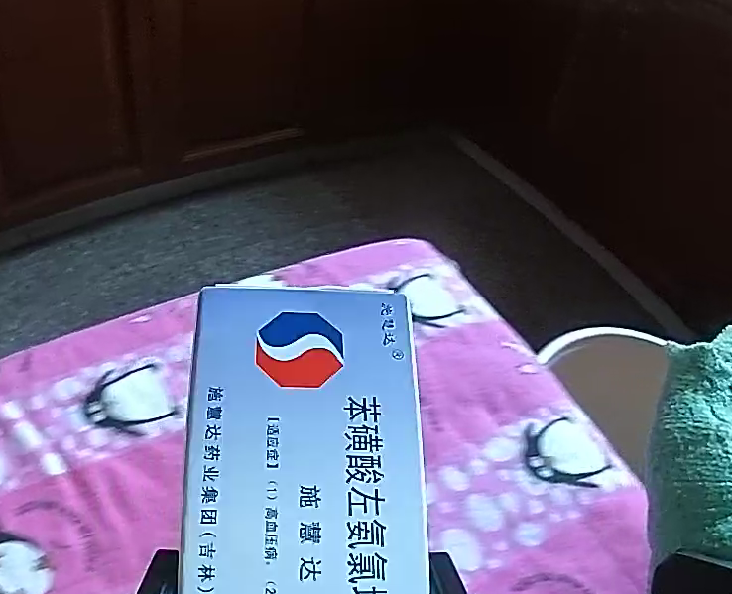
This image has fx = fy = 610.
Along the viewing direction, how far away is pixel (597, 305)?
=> 50.5 in
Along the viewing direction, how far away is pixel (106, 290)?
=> 44.7 in
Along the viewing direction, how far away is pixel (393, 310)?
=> 5.1 in
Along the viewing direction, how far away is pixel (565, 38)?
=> 48.6 in
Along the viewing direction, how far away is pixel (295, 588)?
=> 3.7 in
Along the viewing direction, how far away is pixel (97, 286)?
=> 44.9 in
